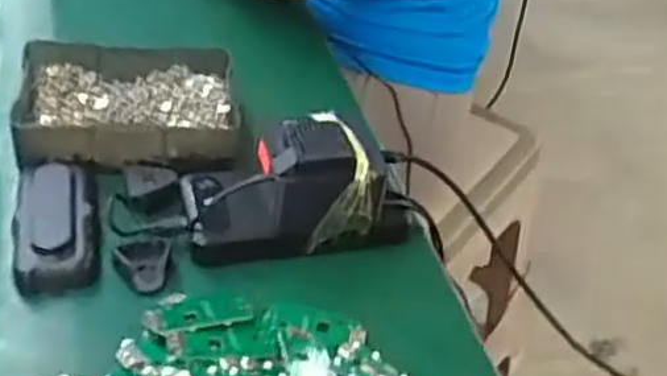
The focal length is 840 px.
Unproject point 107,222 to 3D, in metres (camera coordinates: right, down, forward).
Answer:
(-0.151, 0.023, 0.559)

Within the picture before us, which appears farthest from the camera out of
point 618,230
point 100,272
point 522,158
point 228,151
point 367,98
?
point 618,230

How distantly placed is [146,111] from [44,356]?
0.232 meters

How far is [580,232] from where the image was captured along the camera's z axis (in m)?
1.614

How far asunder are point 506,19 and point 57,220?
700mm

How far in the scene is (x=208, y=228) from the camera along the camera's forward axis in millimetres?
545

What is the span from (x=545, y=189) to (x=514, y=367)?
18.81 inches

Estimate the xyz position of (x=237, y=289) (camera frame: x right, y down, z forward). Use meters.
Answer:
(-0.061, 0.065, 0.533)

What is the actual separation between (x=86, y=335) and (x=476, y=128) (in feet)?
2.429

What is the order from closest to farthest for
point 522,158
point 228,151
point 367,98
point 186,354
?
point 186,354, point 228,151, point 367,98, point 522,158

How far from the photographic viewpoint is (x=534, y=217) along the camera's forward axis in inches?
62.64

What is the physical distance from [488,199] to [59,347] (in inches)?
24.58

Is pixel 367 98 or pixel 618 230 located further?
pixel 618 230

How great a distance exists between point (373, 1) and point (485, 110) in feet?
1.211

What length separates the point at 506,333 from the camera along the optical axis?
1347 millimetres

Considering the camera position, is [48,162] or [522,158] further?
[522,158]

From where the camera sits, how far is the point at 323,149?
0.536 m

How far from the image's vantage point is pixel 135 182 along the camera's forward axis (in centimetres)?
59.2

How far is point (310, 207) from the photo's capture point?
55.6 centimetres

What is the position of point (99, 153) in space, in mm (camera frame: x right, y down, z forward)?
(-169, -25, 607)

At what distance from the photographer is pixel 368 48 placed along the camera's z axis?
846 mm

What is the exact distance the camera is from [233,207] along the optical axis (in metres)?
0.547

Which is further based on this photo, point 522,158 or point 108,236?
point 522,158
